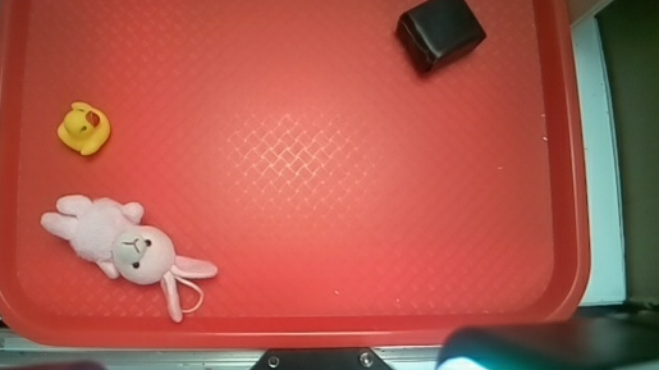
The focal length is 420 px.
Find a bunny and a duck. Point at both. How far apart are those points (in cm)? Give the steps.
Bunny: pixel (124, 249), depth ≈ 25.1 cm
Duck: pixel (83, 127), depth ≈ 26.8 cm
Offset across the image ≈ 8.5 cm
Depth offset = 26.8 - 25.1 = 1.7 cm
Total distance = √(offset across the image² + depth offset²) = √(8.5² + 1.7²) = 8.7 cm
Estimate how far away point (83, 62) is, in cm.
29.0
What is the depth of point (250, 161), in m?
0.289
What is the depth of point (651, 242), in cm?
27.7
